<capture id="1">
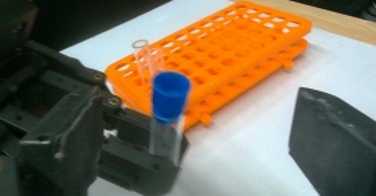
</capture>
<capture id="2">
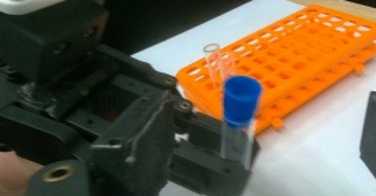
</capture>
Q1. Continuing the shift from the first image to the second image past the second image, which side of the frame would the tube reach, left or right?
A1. right

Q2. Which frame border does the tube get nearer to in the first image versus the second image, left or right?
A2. left

